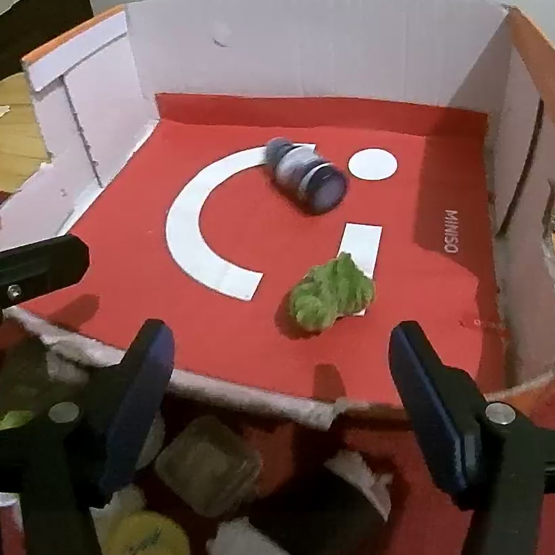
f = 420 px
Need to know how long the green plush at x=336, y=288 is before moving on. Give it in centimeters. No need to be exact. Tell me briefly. around 4 cm
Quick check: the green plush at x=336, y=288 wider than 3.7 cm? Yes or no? No
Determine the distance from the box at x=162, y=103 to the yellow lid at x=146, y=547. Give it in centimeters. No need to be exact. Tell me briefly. 31 cm
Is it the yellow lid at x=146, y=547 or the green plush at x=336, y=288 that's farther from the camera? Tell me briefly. Looks like the green plush.
